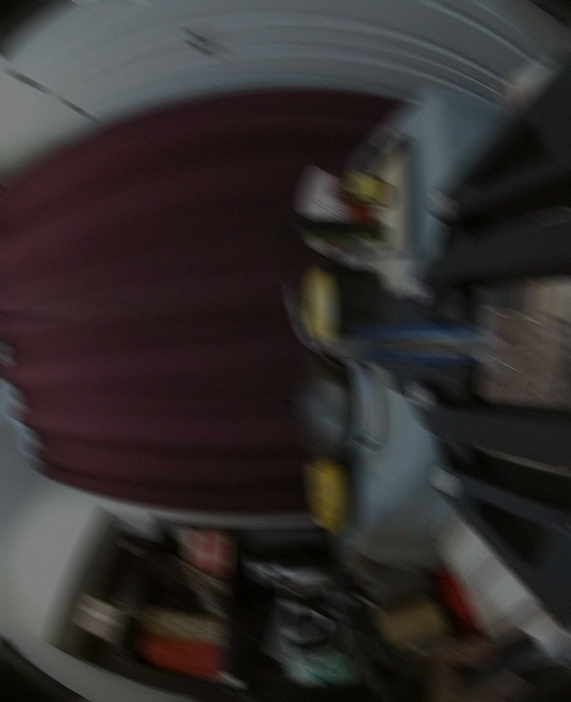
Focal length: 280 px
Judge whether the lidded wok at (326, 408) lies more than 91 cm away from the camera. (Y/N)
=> N
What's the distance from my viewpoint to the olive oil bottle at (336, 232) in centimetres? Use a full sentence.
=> The camera is separated from the olive oil bottle at (336, 232) by 55.2 cm.
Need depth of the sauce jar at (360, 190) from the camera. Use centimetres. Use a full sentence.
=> The sauce jar at (360, 190) sits 50.2 cm from the camera.
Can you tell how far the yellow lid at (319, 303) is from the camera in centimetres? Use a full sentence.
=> The estimated depth of the yellow lid at (319, 303) from the camera is 62.6 cm.
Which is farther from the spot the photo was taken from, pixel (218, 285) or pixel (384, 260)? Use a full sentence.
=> Between pixel (218, 285) and pixel (384, 260), the one lying at greater depth is pixel (218, 285).
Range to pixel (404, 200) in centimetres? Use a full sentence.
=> The distance between the lens and pixel (404, 200) is 46.1 cm.
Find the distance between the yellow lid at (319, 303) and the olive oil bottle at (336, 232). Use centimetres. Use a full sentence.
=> The distance from the yellow lid at (319, 303) to the olive oil bottle at (336, 232) is 16.7 cm.
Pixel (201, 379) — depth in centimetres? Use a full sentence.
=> In this image, the depth of pixel (201, 379) is roughly 106.6 cm.
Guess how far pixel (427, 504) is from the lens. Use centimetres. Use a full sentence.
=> Measured from the camera, pixel (427, 504) is 60.7 cm away.
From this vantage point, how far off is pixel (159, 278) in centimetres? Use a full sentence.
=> The depth of pixel (159, 278) is 90.5 cm.
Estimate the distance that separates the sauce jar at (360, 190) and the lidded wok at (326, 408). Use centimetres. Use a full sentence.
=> The distance of the sauce jar at (360, 190) from the lidded wok at (326, 408) is about 50.3 cm.
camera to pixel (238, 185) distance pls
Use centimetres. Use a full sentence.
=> Pixel (238, 185) sits 81.7 cm from the camera.
